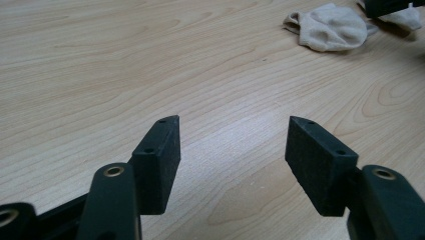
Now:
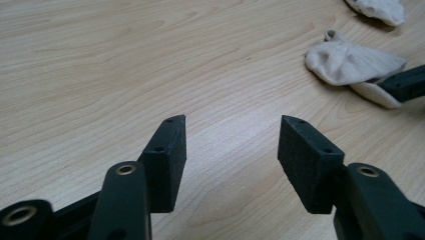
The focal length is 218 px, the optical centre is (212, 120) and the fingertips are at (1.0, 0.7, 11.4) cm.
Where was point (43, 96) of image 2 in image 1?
[63, 91]
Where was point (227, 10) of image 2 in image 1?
[241, 11]
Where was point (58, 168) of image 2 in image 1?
[79, 162]
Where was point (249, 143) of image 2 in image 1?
[266, 143]
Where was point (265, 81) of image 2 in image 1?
[281, 82]
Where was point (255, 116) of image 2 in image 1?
[272, 117]
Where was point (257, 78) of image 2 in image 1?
[273, 79]
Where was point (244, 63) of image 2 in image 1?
[259, 64]
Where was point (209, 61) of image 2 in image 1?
[226, 61]
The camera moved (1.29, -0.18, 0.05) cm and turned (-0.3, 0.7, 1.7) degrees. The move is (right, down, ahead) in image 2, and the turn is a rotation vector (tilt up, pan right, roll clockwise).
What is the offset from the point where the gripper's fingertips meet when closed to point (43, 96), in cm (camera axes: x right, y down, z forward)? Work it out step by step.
In image 1: (63, 91)
Lens distortion: small
Without the rotation = (63, 91) rotated by (0.3, -0.7, -1.7) degrees = (58, 94)
Shift in x = 58 - 43 = 15 px
Pixels from centre = 58 - 212 = -154 px
Depth = (focal length × move right - pixels from centre × move ahead) / shift = (218 × 1.29 - (-154) × 0.05) / 15 = (281.22 - (-7.7)) / 15 = 288.92 / 15 = 19.3 cm
Right of the camera = (x - centre x) × depth / focal length = (43 - 212) × 19.3 / 218 = -15.0 cm
Down from the camera = (y - centre y) × depth / focal length = (96 - 120) × 19.3 / 218 = -2.1 cm
Offset = (right, down, depth) - fingertips = (-15.0, -2.1, 19.3) - (1.0, 0.7, 11.4) = (-16.0, -2.8, 7.9) cm
Between the fingers? no
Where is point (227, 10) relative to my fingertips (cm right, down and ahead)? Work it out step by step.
In image 1: (241, 11)
Lens distortion: small
Without the rotation = (241, 11) rotated by (0.3, -0.7, -1.7) degrees = (235, 9)
Shift in x = 235 - 227 = 8 px, too small to triangulate
Estimated depth ≈ 30.7 cm
Right of the camera ≈ 2.0 cm
Down from the camera ≈ -15.6 cm
Offset = (right, down, depth) - fingertips = (2.0, -15.6, 30.7) - (1.0, 0.7, 11.4) = (1.0, -16.3, 19.3) cm
Between the fingers? no
